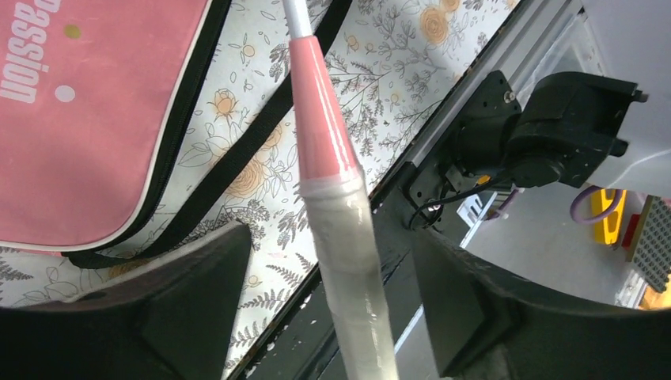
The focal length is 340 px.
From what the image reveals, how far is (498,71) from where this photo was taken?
0.40 meters

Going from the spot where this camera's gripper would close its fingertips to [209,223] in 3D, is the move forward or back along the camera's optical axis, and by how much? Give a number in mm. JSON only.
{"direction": "forward", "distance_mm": 117}

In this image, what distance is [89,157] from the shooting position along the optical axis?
0.21 metres

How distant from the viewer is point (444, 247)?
0.376ft

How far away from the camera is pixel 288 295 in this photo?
302 mm

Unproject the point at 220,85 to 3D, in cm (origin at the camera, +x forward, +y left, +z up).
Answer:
(26.4, 9.1, 8.4)

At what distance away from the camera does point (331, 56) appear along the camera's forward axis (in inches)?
12.09

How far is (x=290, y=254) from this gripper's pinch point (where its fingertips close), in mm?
160

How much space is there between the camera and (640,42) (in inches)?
19.14

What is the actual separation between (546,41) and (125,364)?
21.98 inches

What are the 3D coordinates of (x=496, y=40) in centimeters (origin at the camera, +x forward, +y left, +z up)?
(41.0, -19.4, 18.6)

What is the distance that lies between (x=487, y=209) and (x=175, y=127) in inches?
14.05

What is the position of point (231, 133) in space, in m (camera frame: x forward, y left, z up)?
(0.270, 0.084, 0.048)

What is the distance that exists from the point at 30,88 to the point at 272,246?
19.0 centimetres

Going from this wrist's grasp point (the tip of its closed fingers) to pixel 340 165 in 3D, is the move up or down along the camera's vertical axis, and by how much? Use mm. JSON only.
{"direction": "up", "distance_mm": 27}

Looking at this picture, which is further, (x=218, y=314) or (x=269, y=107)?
(x=269, y=107)

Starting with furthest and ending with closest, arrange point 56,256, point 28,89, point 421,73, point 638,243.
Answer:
point 638,243
point 421,73
point 56,256
point 28,89

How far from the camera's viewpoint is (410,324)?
36.9 centimetres

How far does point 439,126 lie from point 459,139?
0.03m

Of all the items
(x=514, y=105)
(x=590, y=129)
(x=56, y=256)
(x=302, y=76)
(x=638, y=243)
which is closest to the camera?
(x=302, y=76)

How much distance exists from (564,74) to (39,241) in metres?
0.39

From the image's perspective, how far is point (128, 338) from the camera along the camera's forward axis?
0.06 metres

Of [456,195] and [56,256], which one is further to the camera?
[456,195]

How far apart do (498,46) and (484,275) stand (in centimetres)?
40.9

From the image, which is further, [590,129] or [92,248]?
[590,129]

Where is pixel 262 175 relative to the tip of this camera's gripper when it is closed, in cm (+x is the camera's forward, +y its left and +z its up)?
(13.5, 6.0, 3.4)

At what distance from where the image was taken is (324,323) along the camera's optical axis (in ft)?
1.05
